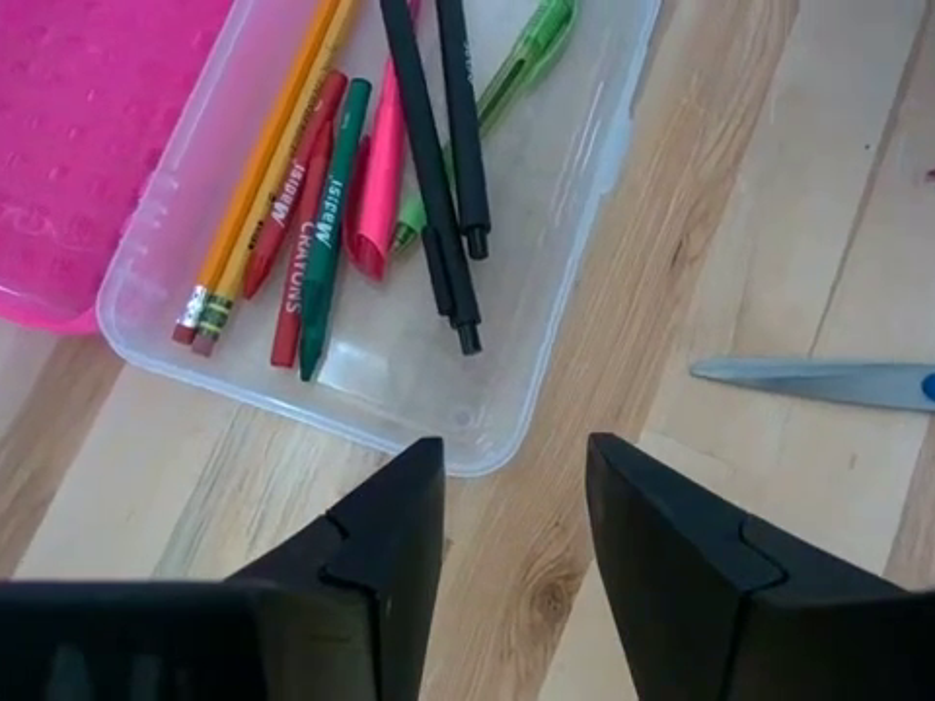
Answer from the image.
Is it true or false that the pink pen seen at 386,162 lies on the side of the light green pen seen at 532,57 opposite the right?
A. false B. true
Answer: B. true
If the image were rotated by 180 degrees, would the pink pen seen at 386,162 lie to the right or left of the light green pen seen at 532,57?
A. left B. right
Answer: B. right
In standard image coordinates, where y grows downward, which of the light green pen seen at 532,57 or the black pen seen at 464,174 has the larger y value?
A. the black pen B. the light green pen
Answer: A. the black pen
